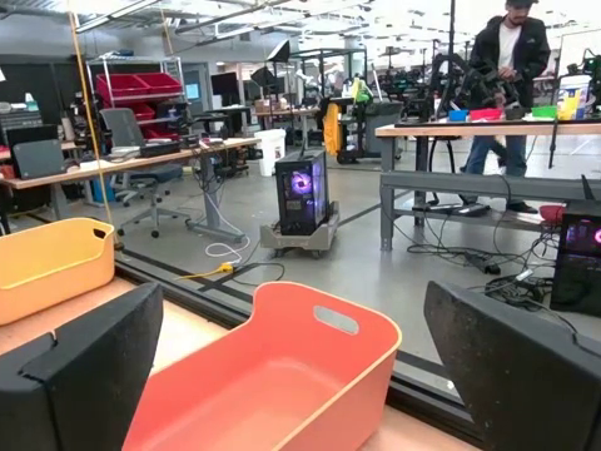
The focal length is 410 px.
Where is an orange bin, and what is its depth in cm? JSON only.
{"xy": [281, 388], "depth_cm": 34.9}
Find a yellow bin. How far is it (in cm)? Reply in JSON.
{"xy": [53, 251], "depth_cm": 64.3}
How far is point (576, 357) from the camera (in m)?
0.064
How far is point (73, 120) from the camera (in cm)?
360.2
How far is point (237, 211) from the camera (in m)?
3.696
